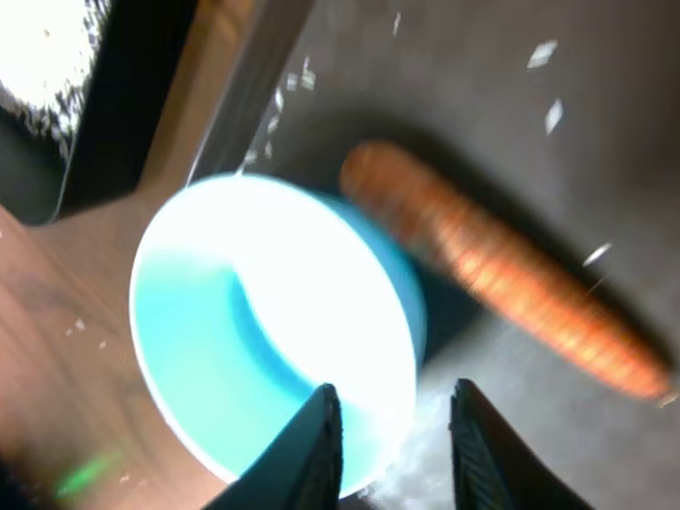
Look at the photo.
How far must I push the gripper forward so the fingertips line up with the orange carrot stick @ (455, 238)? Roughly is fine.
About 6 centimeters
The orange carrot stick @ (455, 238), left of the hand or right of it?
Right
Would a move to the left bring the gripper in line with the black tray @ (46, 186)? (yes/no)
Yes
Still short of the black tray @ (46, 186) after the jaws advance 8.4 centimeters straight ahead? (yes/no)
Yes
